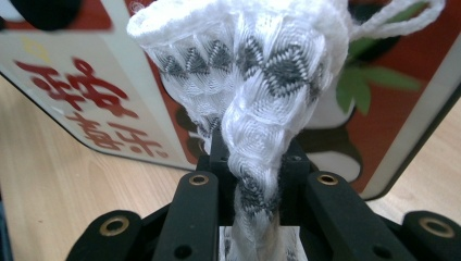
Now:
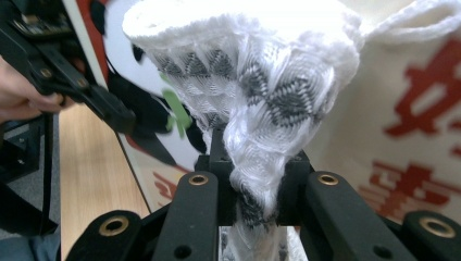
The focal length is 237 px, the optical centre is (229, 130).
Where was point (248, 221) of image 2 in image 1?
moved
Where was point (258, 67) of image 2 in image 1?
moved
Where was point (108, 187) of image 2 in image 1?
[41, 134]
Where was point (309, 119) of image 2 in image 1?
moved
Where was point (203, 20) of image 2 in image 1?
moved
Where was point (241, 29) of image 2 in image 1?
moved
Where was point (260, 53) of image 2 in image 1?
moved
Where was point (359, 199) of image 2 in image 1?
on the gripper
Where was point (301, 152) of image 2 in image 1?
on the gripper
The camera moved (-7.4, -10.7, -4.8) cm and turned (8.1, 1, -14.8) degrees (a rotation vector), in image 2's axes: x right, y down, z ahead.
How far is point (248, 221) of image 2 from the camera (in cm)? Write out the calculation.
Match in image 1: it moved, so can't triangulate
Estimated depth ≈ 7.8 cm
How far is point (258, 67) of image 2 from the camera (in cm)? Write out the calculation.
Match in image 1: it moved, so can't triangulate
Estimated depth ≈ 6.3 cm
